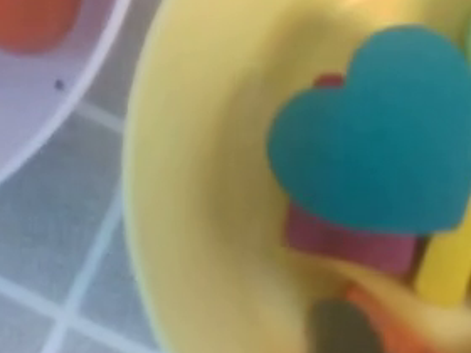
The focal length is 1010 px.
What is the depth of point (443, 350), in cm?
18.6
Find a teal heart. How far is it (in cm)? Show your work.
Location: (386, 133)
Edges: (367, 230), (383, 31)
Apparent size = sqrt((383 - 367)**2 + (230 - 31)**2) = 200 px
Physical size ~ 3.3 cm
Distance from the camera = focal length * physical size / apparent size = 1010 * 3.3 / 200 = 16.7 cm
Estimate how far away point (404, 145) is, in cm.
16.8
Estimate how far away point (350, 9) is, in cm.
18.9
